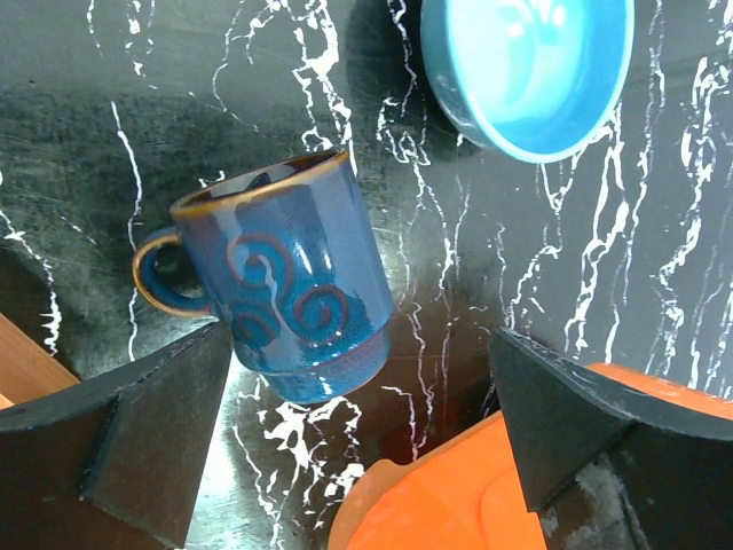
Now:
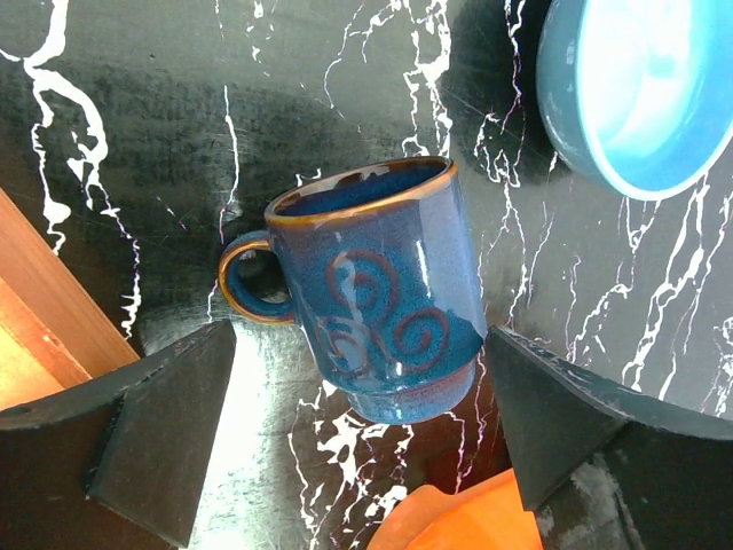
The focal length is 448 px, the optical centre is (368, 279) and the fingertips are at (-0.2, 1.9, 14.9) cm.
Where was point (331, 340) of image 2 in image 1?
[239, 324]
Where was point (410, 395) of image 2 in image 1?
[320, 371]
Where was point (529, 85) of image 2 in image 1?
[421, 67]
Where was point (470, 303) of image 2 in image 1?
[371, 277]
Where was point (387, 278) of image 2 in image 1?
[281, 258]
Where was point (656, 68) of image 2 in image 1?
[543, 35]
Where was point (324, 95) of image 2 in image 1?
[215, 100]
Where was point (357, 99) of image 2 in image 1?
[250, 100]
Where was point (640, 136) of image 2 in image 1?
[538, 101]
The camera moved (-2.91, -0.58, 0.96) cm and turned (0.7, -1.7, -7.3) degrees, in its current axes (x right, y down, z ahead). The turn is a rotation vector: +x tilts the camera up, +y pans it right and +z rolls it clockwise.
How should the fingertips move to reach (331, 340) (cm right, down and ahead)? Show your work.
Match in image 1: (239, 324)
Lens distortion: small
Corrected for the turn = (239, 324) rotated by (-0.7, 1.7, 7.3) degrees = (248, 313)
Parallax in x = 248 - 331 = -83 px
Pixels from centre = 248 - 368 = -120 px
Depth = (focal length * move right - pixels from centre * move ahead) / parallax = (448 * (-2.91) - (-120) * 0.96) / (-83) = (-1303.68 - (-115.2)) / (-83) = -1188.48 / (-83) = 14.3 cm
Right of the camera = (x - centre x) * depth / focal length = (331 - 368) * 14.3 / 448 = -1.2 cm
Down from the camera = (y - centre y) * depth / focal length = (340 - 279) * 14.3 / 448 = 1.9 cm
Offset = (right, down, depth) - fingertips = (-1.2, 1.9, 14.3) - (-0.2, 1.9, 14.9) = (-1.0, 0.0, -0.6) cm
If I closed now, would that point be between the fingertips? yes
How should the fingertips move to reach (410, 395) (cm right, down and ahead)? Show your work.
Match in image 1: (320, 371)
Lens distortion: small
Corrected for the turn = (320, 371) rotated by (-0.7, 1.7, 7.3) degrees = (322, 370)
Parallax in x = 322 - 410 = -88 px
Pixels from centre = 322 - 368 = -46 px
Depth = (focal length * move right - pixels from centre * move ahead) / parallax = (448 * (-2.91) - (-46) * 0.96) / (-88) = (-1303.68 - (-44.16)) / (-88) = -1259.52 / (-88) = 14.3 cm
Right of the camera = (x - centre x) * depth / focal length = (410 - 368) * 14.3 / 448 = 1.3 cm
Down from the camera = (y - centre y) * depth / focal length = (395 - 279) * 14.3 / 448 = 3.7 cm
Offset = (right, down, depth) - fingertips = (1.3, 3.7, 14.3) - (-0.2, 1.9, 14.9) = (1.5, 1.8, -0.6) cm
If I closed now, would that point be between the fingertips? yes
